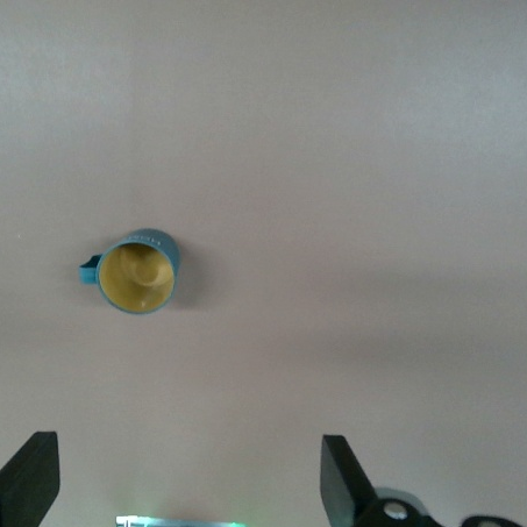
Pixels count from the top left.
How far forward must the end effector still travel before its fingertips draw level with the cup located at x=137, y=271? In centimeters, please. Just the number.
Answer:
40.4
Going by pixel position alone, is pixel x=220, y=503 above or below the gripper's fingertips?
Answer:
below
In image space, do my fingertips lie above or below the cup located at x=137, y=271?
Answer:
below
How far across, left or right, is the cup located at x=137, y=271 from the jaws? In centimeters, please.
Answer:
9.2 to the left
